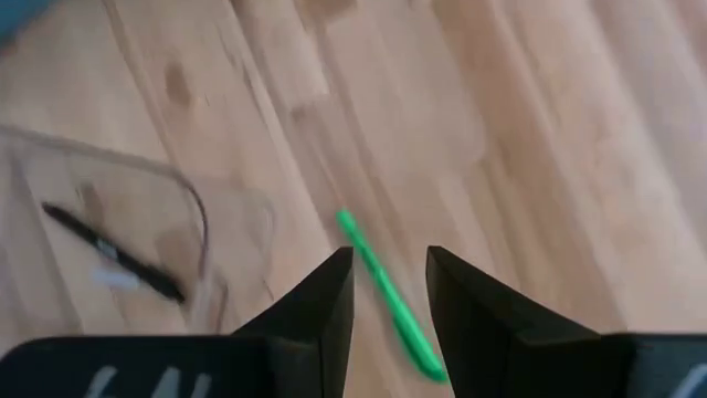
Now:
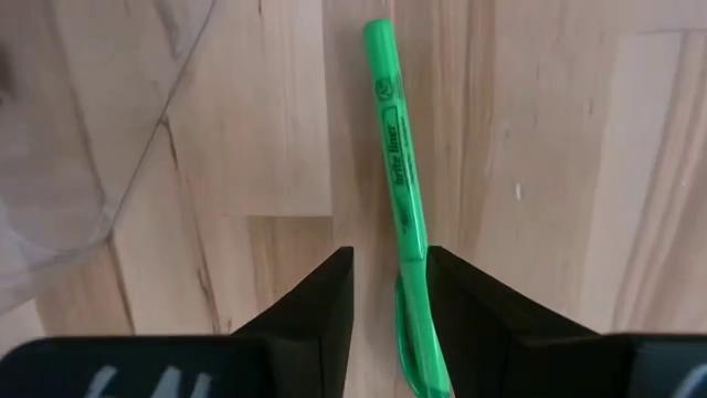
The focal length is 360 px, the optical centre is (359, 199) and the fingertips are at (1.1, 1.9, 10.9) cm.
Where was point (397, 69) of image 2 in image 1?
[354, 225]
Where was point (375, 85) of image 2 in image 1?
[347, 235]
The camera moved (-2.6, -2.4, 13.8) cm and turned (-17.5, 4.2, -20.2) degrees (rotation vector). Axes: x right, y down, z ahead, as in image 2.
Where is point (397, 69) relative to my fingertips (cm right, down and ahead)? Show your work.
Match in image 1: (354, 225)
Lens distortion: small
With the camera's turn undone = (354, 225) rotated by (17.5, -4.2, 20.2) degrees = (338, 107)
Parallax in x = 338 − 397 = -59 px
Pixels from centre = 338 − 359 = -21 px
Depth = (focal length × move right − pixels from centre × move ahead) ÷ parallax = (360 × (-2.6) − (-21) × 13.8) ÷ (-59) = (-936 − (-289.8)) ÷ (-59) = -646.2 ÷ (-59) = 11.0 cm
Right of the camera = (x − centre x) × depth ÷ focal length = (397 − 359) × 11.0 ÷ 360 = 1.2 cm
Down from the camera = (y − centre y) × depth ÷ focal length = (69 − 199) × 11.0 ÷ 360 = -4.0 cm
From the fingertips = (right, down, depth) − fingertips = (1.2, -4.0, 11.0) − (1.1, 1.9, 10.9) = (0.1, -5.9, 0.1) cm
Between the fingers? no
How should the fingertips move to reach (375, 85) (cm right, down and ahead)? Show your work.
Match in image 1: (347, 235)
Lens distortion: small
With the camera's turn undone = (347, 235) rotated by (17.5, -4.2, 20.2) degrees = (328, 115)
Parallax in x = 328 − 375 = -47 px
Pixels from centre = 328 − 359 = -31 px
Depth = (focal length × move right − pixels from centre × move ahead) ÷ parallax = (360 × (-2.6) − (-31) × 13.8) ÷ (-47) = (-936 − (-427.8)) ÷ (-47) = -508.2 ÷ (-47) = 10.8 cm
Right of the camera = (x − centre x) × depth ÷ focal length = (375 − 359) × 10.8 ÷ 360 = 0.5 cm
Down from the camera = (y − centre y) × depth ÷ focal length = (85 − 199) × 10.8 ÷ 360 = -3.4 cm
From the fingertips = (right, down, depth) − fingertips = (0.5, -3.4, 10.8) − (1.1, 1.9, 10.9) = (-0.6, -5.3, -0.1) cm
Between the fingers? no
